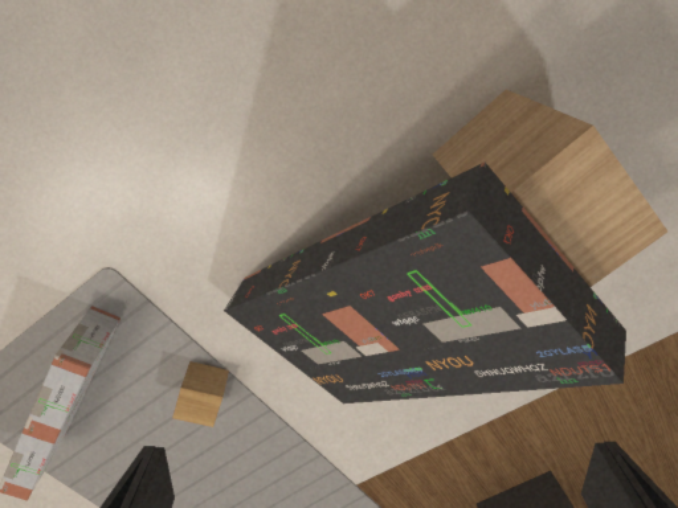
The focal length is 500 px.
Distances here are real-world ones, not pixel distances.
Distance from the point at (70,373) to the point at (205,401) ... 0.099 m
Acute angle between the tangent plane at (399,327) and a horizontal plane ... 35 deg
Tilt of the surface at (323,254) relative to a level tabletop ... 90 deg
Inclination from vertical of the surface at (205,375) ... 0 deg
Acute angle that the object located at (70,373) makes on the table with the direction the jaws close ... 59 deg
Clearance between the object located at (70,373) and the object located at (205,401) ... 0.063 m
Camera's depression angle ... 64 deg
